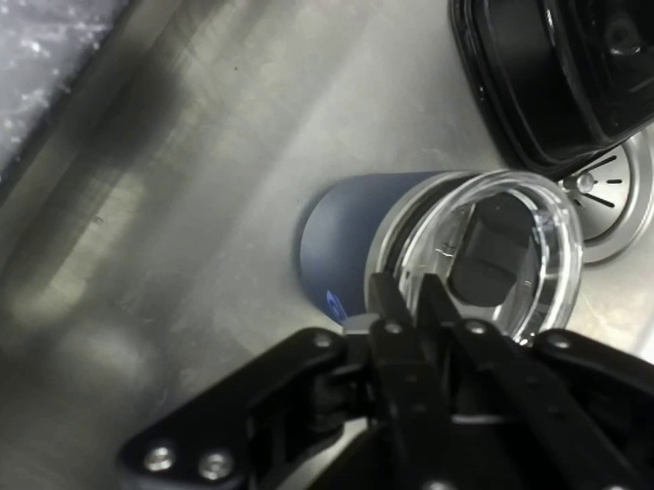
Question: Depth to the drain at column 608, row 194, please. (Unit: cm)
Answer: The depth is 36.6 centimeters.

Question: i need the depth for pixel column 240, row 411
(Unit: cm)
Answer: Estimated at 9.4 centimeters.

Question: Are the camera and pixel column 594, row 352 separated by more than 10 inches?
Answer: No

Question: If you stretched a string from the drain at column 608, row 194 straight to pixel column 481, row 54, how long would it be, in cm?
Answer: My estimate is 14.7 centimeters.

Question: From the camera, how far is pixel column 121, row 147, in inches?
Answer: That's 9.7 inches.

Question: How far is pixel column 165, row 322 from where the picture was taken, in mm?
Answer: Roughly 267 millimeters.

